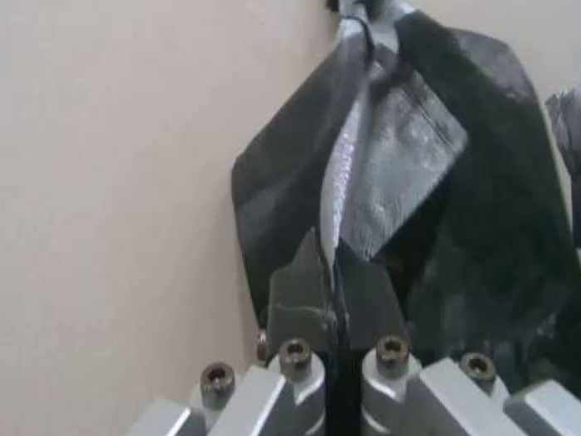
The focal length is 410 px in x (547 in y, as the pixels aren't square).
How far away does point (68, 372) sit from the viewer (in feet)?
0.844

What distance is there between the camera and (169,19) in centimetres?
30.5

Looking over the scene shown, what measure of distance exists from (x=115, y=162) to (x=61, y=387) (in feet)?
0.378

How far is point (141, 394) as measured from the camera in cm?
27.0

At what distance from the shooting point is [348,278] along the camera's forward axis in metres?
0.124

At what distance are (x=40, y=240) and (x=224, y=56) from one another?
6.35 inches

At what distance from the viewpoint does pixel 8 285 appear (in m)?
0.258

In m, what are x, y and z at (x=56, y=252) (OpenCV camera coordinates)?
(-0.154, 0.017, 0.267)

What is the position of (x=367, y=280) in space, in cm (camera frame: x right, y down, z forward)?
(2.3, 1.4, 12.3)

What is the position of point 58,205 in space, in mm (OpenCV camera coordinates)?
(-155, -6, 271)

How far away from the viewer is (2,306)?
25.5cm

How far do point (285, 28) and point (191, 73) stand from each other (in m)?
0.082

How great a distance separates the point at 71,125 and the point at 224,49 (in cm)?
11.7

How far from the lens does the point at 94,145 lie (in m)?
0.280

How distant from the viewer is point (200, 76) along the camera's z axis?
307 mm

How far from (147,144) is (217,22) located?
90mm

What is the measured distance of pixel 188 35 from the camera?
307 mm

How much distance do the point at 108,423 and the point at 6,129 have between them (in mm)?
167
